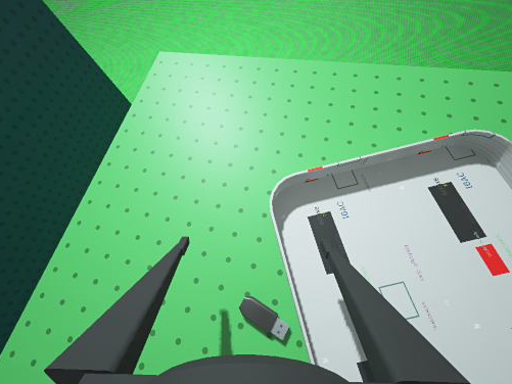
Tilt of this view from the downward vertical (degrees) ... 22
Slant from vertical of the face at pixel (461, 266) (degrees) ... 90
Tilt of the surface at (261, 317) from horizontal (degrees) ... 0
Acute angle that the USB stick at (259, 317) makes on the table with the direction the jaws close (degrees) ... 30
